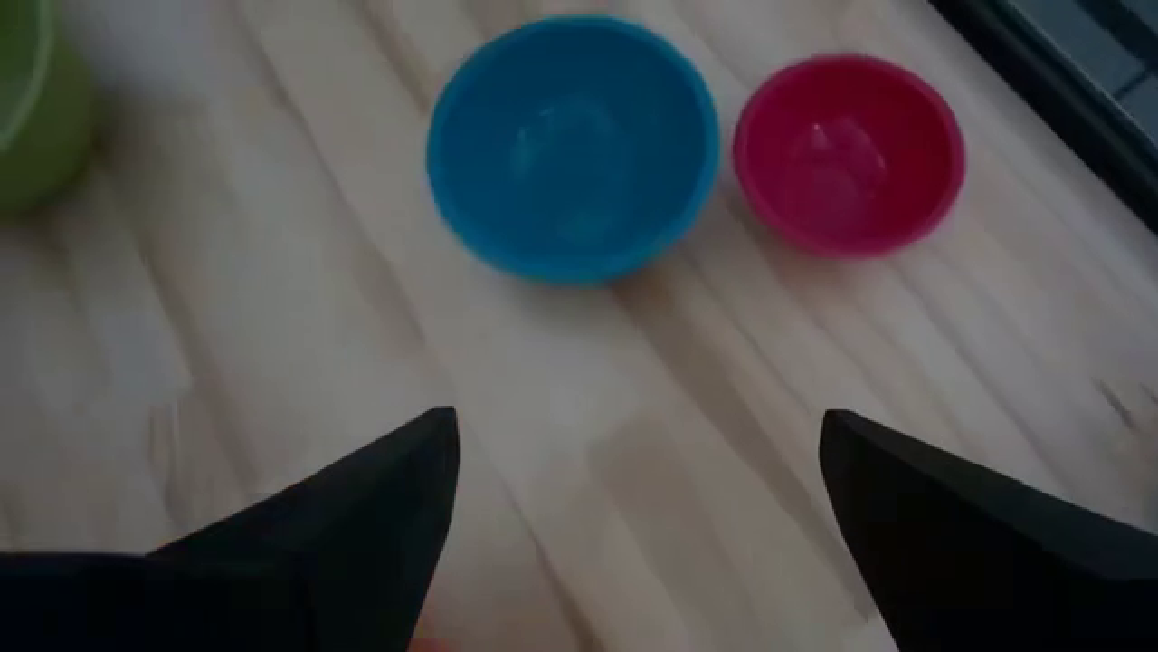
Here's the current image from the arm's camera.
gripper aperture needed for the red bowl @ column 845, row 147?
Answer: 11.6 cm
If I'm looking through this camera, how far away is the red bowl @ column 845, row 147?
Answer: 33.7 cm
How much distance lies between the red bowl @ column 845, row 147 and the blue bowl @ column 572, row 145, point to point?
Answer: 16.0 cm
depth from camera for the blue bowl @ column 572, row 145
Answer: 36.4 cm
